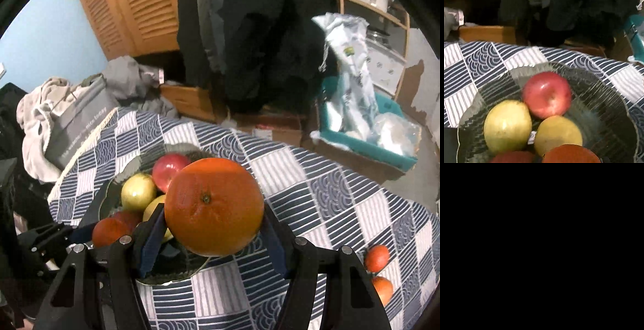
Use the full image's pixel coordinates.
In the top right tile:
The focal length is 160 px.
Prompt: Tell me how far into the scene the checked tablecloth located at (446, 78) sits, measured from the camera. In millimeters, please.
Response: roughly 310 millimeters

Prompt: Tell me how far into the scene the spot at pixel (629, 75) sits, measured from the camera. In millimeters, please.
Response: roughly 294 millimeters

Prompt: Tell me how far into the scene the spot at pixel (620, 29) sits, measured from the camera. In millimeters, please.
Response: roughly 554 millimeters

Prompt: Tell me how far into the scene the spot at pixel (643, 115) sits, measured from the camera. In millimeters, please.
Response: roughly 232 millimeters

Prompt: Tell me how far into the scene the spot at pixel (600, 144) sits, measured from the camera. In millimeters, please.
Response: roughly 218 millimeters

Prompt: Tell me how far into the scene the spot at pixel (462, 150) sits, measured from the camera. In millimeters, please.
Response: roughly 191 millimeters

